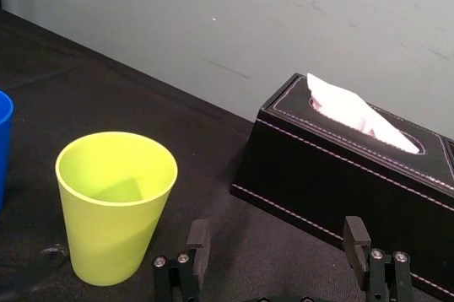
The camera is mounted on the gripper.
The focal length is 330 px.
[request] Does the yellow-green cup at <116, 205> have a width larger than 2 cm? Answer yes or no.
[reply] Yes
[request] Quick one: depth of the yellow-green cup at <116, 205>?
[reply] Estimated at 6.4 in.
